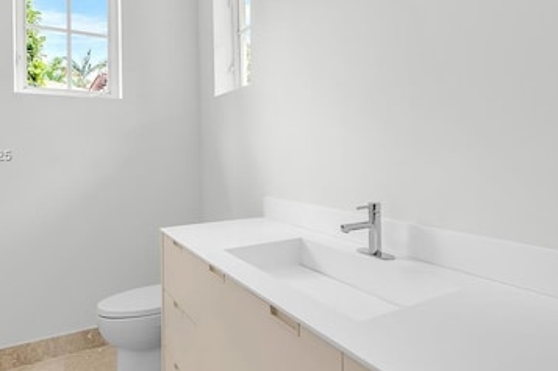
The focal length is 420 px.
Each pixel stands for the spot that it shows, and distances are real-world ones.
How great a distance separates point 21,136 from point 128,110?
1.88ft

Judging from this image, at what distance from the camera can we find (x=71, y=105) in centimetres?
248

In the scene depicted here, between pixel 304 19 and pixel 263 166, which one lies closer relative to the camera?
pixel 304 19

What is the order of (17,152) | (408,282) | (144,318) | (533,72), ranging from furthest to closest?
(17,152) → (144,318) → (408,282) → (533,72)

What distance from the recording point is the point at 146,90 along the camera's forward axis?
2.66m

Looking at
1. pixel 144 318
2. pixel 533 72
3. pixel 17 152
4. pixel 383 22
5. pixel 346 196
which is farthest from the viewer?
pixel 17 152

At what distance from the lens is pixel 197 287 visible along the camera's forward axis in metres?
1.34

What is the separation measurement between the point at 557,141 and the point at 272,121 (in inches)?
50.7

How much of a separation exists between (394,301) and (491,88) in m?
0.58

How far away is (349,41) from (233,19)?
1.40 m

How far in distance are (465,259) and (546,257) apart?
21 centimetres

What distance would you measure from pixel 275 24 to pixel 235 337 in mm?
1363

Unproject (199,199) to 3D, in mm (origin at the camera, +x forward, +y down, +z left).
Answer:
(2882, 84, 522)

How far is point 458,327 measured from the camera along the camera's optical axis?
2.35 ft

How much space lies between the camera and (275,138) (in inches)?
75.5

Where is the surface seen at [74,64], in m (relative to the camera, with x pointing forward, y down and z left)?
(2.57, -0.73, 1.22)

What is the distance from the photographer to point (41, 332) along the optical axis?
2.50 meters

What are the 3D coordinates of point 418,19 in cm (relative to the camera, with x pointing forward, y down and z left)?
(112, -47, -40)

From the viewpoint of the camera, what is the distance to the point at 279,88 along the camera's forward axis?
186 cm

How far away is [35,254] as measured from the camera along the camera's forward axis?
245 centimetres

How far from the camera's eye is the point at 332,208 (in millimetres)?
1547

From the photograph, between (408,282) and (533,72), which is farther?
(408,282)

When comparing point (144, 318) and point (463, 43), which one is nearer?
point (463, 43)
